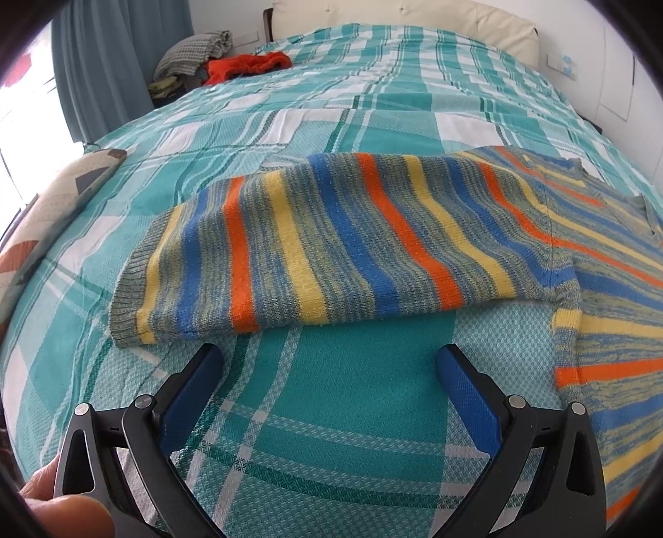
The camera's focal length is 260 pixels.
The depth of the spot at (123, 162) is 10.5 inches.
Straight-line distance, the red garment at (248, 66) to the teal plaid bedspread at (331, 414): 47.3 inches.
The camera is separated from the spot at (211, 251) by 4.8 inches.
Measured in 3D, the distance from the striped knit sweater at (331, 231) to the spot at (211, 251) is 2.5 inches.
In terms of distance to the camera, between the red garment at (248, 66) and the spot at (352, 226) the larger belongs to the red garment at (248, 66).
